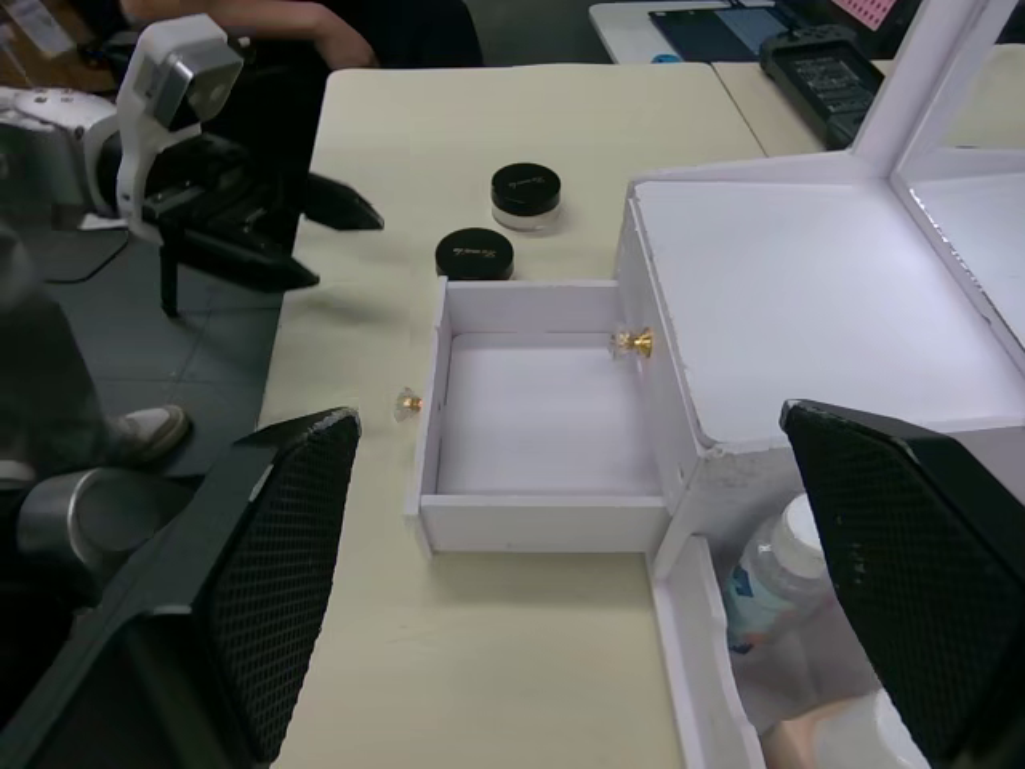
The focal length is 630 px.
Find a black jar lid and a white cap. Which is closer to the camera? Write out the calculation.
Black jar lid: pixel (524, 188), depth ≈ 45.9 cm
White cap: pixel (795, 543), depth ≈ 20.2 cm
Compare the depths: 20.2 < 45.9
Closer to the camera: white cap
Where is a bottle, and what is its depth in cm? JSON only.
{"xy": [777, 583], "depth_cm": 21.7}
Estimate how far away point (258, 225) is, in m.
0.370
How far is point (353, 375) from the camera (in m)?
0.381
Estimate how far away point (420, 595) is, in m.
0.299
